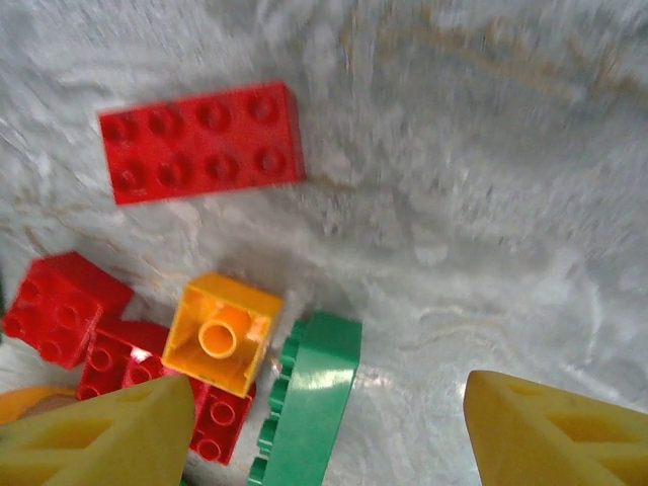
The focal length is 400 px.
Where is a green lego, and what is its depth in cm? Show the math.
Pixel: (320, 354)
Edge pixels: (271, 394), (342, 414)
Span in the image = sqrt((342 - 271)^2 + (414 - 394)^2) = 74 px
Physical span: about 2.4 cm
Depth = focal length * physical span / span in the image = 400 * 2.4 / 74 = 13.0 cm
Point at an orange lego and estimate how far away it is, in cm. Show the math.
Pixel: (224, 321)
Edge pixels: (201, 379), (240, 282)
Span in the image = sqrt((240 - 201)^2 + (379 - 282)^2) = 105 px
Physical span: about 3.6 cm
Depth = focal length * physical span / span in the image = 400 * 3.6 / 105 = 13.7 cm
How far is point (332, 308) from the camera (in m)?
0.150
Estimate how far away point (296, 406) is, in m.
0.123
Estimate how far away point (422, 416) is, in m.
0.153
